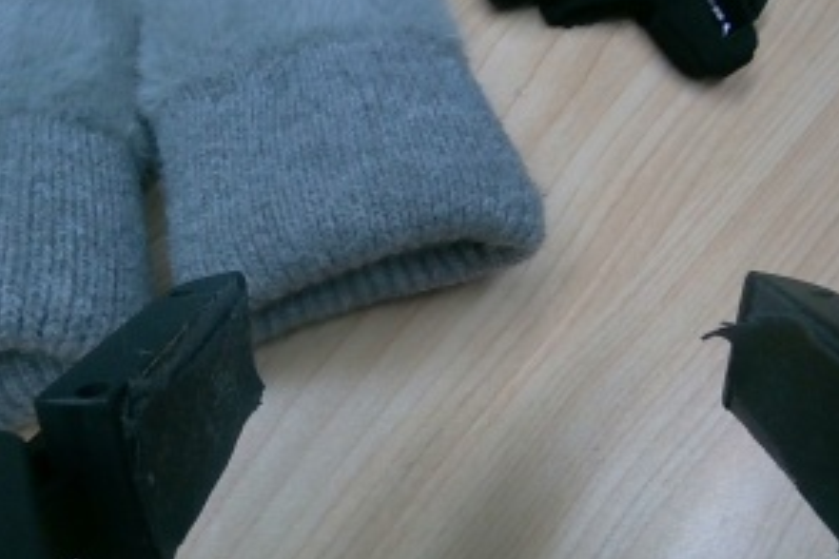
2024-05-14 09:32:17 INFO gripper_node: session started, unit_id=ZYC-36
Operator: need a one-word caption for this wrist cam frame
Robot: Knitwear
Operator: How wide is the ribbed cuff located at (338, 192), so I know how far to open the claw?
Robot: around 0.085 meters
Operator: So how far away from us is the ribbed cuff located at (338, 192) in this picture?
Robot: around 0.141 meters
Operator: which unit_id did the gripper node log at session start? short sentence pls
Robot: The logged unit_id is ZYC-36.
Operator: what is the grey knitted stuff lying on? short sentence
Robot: It's lying on a light wood-grain surface.
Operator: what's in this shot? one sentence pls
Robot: A pair of grey knitted items with fuzzy upper parts lies on a light wood-grain surface, with a black object at the top and two worn dark gripper jaws at the sides.
